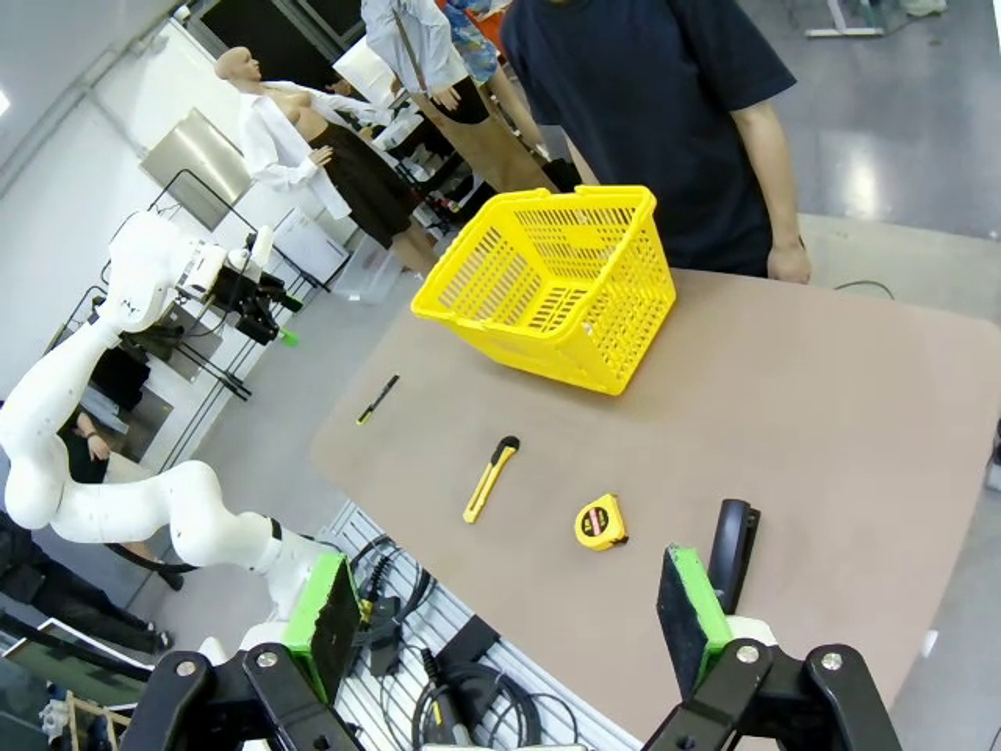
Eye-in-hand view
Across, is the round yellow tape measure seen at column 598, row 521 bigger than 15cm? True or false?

False.

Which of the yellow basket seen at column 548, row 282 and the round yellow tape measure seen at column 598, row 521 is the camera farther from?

The yellow basket.

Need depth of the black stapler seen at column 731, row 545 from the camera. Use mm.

About 523mm.

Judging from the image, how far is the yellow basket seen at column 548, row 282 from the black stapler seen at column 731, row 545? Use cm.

About 61.0cm.

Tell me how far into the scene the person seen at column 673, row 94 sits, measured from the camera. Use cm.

About 74.0cm.

